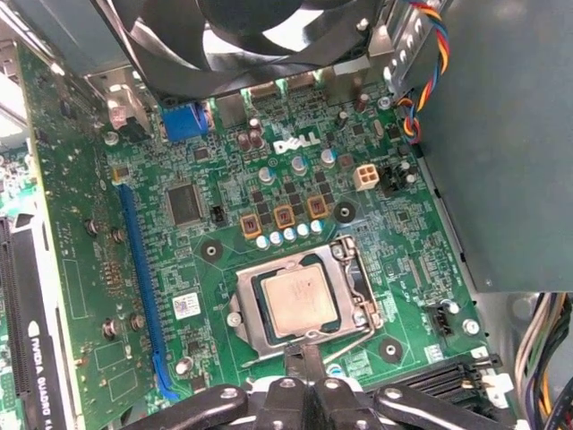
Q: Say the depth of the green motherboard at (206,151).
A: 200 millimeters
Q: Which one's further back, the cpu at (301,299) or the power supply box at (509,133)?
A: the cpu
Q: What depth would a depth sensor at the camera report for the graphics card at (28,357)?
A: 112 millimeters
Q: How far does the spot at pixel (192,171) lie from the point of view of this shot?
A: 198 millimeters
Q: Compare the depth of the spot at pixel (69,70) and the spot at pixel (534,157). Which is farther?
A: the spot at pixel (69,70)
Q: What depth does the camera see the spot at pixel (113,263) at?
A: 153 millimeters
Q: Work out how far the spot at pixel (519,290) is from the camera's viewpoint.
A: 159 millimeters
